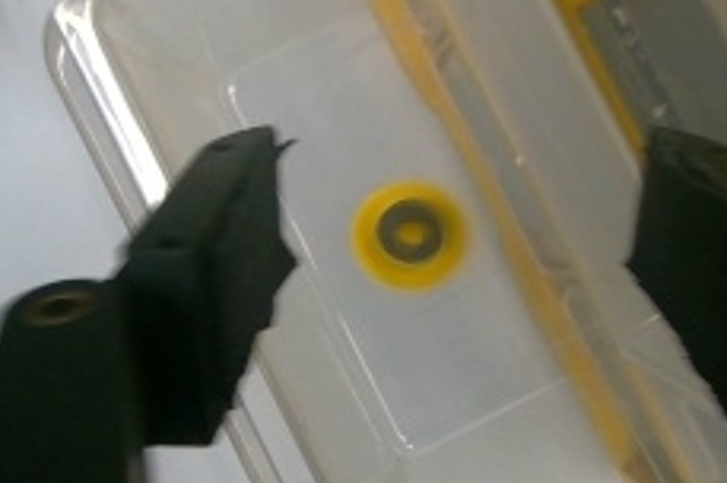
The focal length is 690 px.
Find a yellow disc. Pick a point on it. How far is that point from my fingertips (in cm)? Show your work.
Where the fingertips would meet: at (459, 202), depth ≈ 11.2 cm
Yellow disc: at (407, 233), depth ≈ 39.9 cm
Forward = object depth - fingertip depth = 39.9 - 11.2 = 28.7 cm
Right of the fingertips ≈ -0.7 cm
Down from the fingertips ≈ 3.5 cm
Total distance = √(forward² + right² + down²) = √(28.7² + (-0.7)² + 3.5²) = 28.9 cm
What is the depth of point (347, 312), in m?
0.395
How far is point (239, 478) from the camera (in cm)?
38.6
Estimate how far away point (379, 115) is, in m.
0.403
